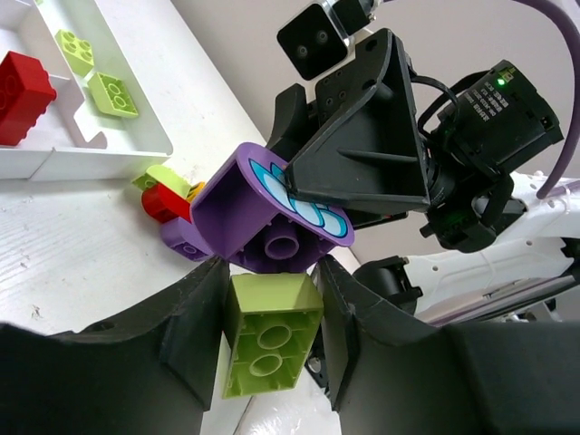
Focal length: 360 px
Give the 3D distance separating point (355, 411) and point (65, 119). Reply in plain English.
~35.5 cm
Would you say point (355, 411) is behind point (370, 154), depth-wise, from the camera's view?
no
I wonder if point (65, 119) is further away from the camera than point (120, 42).
no
What's the range from the camera to point (264, 343)? Reply in plain English.
The camera is 12.6 cm from point (264, 343).
Estimate the camera's range to point (352, 281). Reply in plain English.
Depth: 11.0 cm.
For the log: distance between point (120, 42) and point (352, 281)? Reply in plain English.
Straight line: 51.4 cm.
the depth at point (366, 138)? Reply in plain English.
18.3 cm or so.
